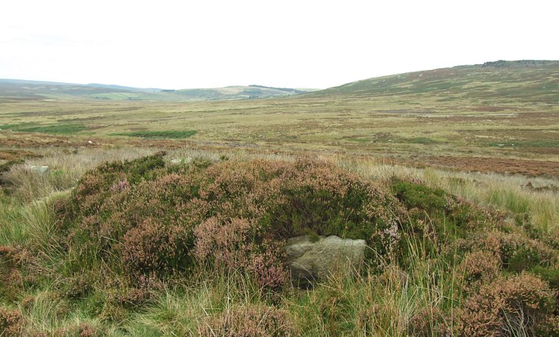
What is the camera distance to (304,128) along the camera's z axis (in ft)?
190

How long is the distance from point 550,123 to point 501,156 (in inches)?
1182

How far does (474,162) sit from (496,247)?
2842 cm

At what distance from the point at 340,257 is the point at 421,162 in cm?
2575

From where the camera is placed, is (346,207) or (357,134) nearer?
(346,207)

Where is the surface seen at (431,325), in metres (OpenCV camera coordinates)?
(1.26, 1.30, 2.74)

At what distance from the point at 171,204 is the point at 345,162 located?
19.6 ft

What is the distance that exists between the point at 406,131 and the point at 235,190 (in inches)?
1998

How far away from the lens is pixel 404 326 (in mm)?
2812

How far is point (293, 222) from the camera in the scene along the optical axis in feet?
14.4

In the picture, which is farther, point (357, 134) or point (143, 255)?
point (357, 134)

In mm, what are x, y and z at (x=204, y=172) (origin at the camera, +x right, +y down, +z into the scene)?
(-1410, 76, 6188)

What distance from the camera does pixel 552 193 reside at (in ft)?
38.9

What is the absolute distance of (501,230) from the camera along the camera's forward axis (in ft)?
16.1

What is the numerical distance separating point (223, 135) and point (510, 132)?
42.2 meters

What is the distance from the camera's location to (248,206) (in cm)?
464

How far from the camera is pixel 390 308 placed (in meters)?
2.89

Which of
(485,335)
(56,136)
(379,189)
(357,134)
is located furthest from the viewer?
(357,134)

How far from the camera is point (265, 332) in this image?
280 cm

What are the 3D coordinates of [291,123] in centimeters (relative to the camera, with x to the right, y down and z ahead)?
(244, -910, 6650)

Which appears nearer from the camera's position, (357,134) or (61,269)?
(61,269)

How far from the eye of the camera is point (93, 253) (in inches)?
178

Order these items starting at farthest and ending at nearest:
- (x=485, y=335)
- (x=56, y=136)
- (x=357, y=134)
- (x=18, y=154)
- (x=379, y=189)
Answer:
(x=357, y=134)
(x=56, y=136)
(x=18, y=154)
(x=379, y=189)
(x=485, y=335)
